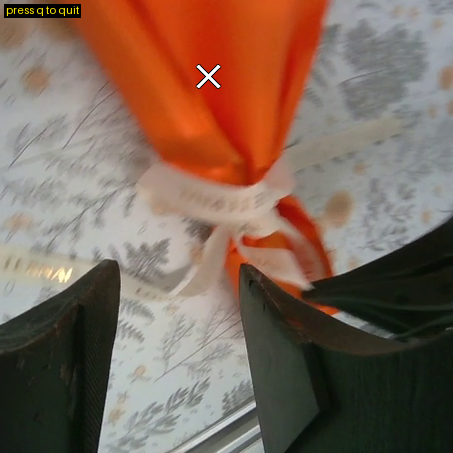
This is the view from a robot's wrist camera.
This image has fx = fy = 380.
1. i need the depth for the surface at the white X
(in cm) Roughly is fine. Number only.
27
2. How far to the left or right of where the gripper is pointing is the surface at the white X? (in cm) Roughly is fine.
2 to the right
